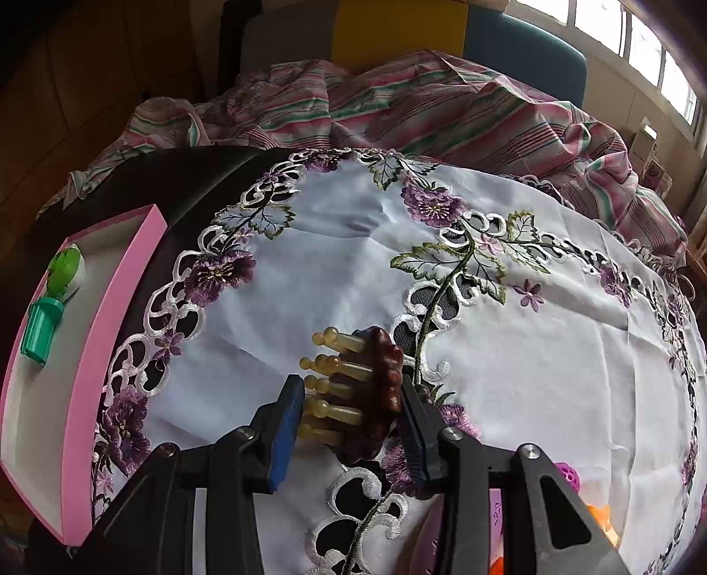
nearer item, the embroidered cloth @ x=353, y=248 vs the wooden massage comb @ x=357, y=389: The wooden massage comb
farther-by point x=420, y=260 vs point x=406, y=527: 4 inches
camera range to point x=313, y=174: 10 inches
